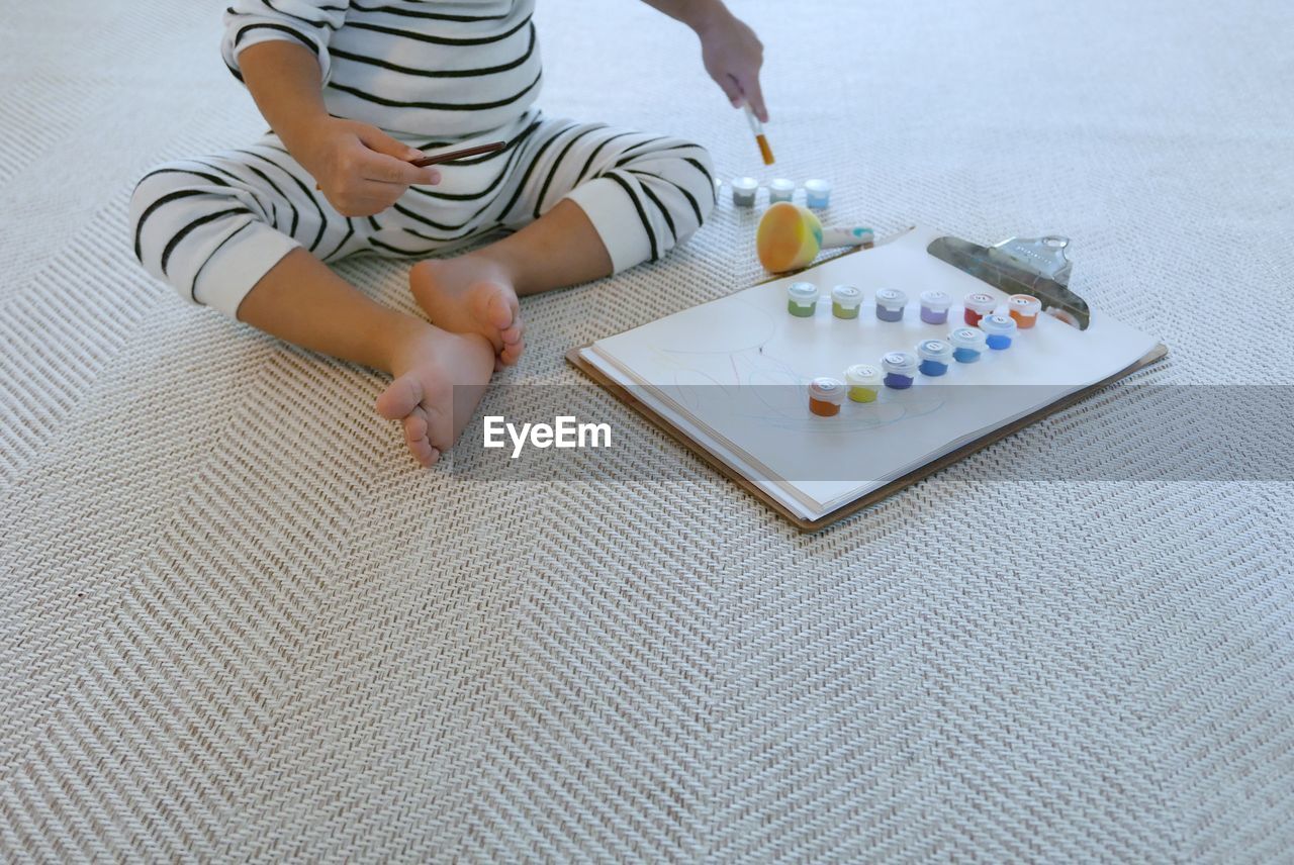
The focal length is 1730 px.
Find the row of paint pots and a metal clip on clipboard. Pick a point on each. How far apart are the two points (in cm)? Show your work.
Row of paint pots: at (898, 303), depth: about 113.2 cm
Metal clip on clipboard: at (1021, 271), depth: about 117.0 cm
Offset across the image: about 9.2 cm
Depth offset = 117.0 - 113.2 = 3.8 cm
Distance = sqrt(offset across the image^2 + depth offset^2) = sqrt(9.2^2 + 3.8^2) = 10.0 cm
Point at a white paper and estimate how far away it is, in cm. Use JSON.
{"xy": [836, 346], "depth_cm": 112.0}
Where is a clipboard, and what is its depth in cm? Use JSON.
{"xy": [876, 493], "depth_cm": 101.5}
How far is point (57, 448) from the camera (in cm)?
107.7
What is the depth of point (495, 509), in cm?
102.3
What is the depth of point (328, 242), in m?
1.24
